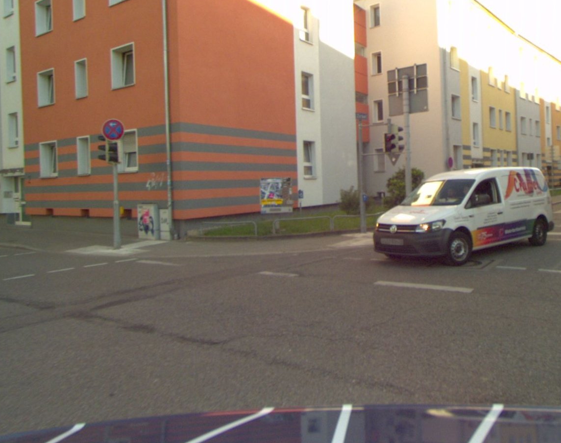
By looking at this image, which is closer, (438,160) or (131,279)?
(131,279)

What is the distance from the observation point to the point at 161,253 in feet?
41.0

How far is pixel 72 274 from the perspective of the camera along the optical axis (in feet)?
33.2

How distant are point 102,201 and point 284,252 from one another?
776 centimetres

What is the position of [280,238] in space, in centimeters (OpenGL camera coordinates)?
(13, -44, -1290)

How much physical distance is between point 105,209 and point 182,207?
3919 mm

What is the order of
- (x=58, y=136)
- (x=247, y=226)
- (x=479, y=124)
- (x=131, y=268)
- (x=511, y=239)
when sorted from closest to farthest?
(x=511, y=239) → (x=131, y=268) → (x=247, y=226) → (x=58, y=136) → (x=479, y=124)

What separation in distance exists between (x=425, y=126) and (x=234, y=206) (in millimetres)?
12545

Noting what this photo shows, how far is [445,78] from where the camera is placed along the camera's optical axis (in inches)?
855

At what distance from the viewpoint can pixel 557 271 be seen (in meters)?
7.14

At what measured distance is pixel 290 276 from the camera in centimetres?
847

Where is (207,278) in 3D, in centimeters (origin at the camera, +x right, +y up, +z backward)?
(-129, -104, -891)

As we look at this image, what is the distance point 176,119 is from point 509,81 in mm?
26087

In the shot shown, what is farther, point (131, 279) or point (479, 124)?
point (479, 124)

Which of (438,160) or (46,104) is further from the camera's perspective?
(438,160)

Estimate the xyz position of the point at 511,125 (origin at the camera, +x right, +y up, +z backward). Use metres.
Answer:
(16.77, 6.87, -29.50)

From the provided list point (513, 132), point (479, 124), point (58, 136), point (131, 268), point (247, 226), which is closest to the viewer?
point (131, 268)

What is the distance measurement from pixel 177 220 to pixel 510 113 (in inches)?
1033

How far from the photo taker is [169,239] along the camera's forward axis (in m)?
14.0

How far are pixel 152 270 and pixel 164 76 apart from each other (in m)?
6.17

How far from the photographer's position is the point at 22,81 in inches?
757

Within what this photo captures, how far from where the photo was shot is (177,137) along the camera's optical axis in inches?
525

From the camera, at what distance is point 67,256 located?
1336 centimetres
